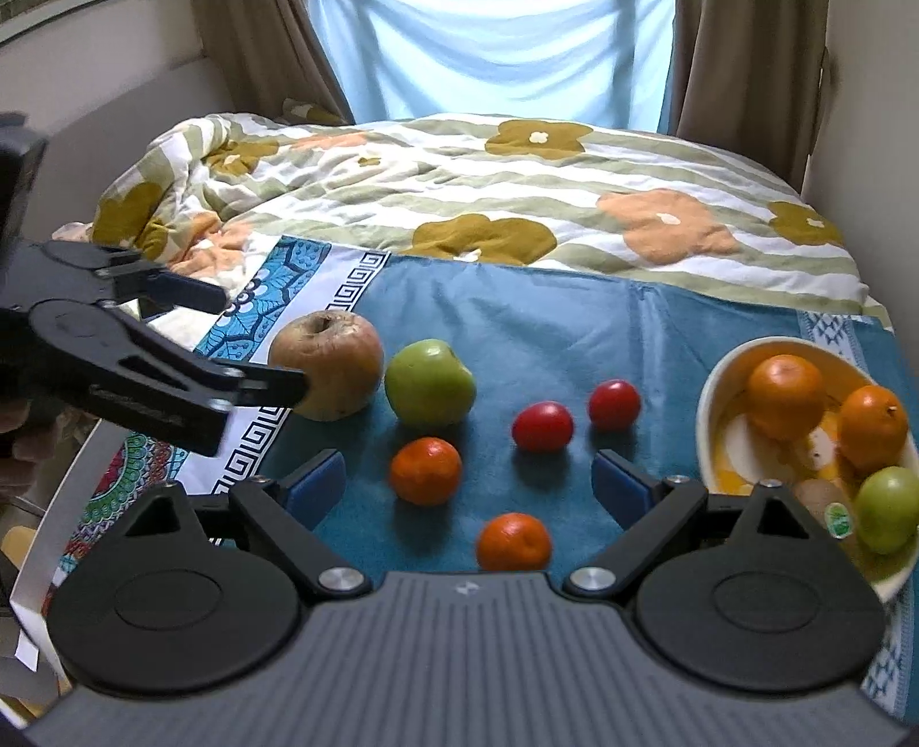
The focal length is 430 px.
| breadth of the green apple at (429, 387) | 4.8cm |
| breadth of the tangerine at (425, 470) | 3.8cm |
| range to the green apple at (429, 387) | 23.6cm |
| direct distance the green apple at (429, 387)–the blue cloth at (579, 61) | 146.6cm |
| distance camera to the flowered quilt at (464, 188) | 89.0cm |
